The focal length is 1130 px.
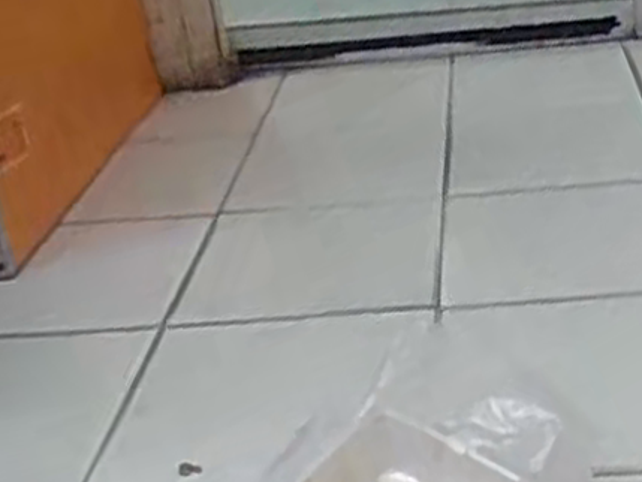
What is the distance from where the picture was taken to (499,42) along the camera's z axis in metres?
2.021

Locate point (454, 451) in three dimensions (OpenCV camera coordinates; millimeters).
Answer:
(104, 164, 866)

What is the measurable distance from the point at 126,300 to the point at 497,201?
1.604ft

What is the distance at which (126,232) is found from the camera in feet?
4.973

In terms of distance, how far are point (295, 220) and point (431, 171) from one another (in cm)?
26.3

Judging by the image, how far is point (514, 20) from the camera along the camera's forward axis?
2.065 metres

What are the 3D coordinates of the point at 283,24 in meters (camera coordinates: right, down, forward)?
(-0.066, -0.398, 2.113)

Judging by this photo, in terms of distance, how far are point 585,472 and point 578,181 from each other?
0.603 m

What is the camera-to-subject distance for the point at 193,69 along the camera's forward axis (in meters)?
1.978

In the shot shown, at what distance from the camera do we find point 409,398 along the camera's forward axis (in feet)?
3.002

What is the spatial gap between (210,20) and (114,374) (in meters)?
0.877

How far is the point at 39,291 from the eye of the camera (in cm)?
143.1

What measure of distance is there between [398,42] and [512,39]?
21.5 centimetres

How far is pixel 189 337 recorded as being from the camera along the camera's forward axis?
1.208 meters

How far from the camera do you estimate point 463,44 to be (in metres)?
2.021

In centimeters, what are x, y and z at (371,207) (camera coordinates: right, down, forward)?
(6.8, -4.4, 148.7)

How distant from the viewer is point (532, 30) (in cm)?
200.1
